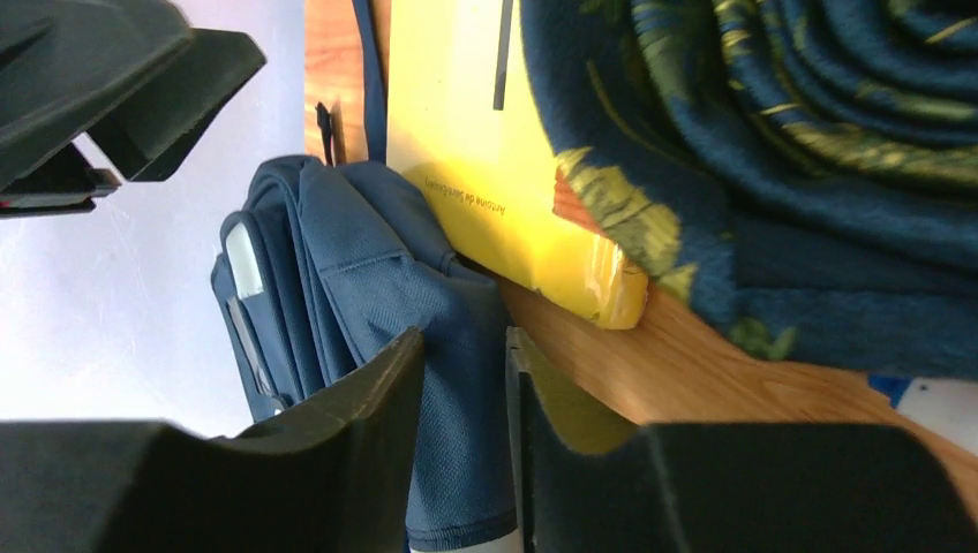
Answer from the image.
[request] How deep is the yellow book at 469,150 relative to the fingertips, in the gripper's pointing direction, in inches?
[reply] Around 2.4 inches to go.
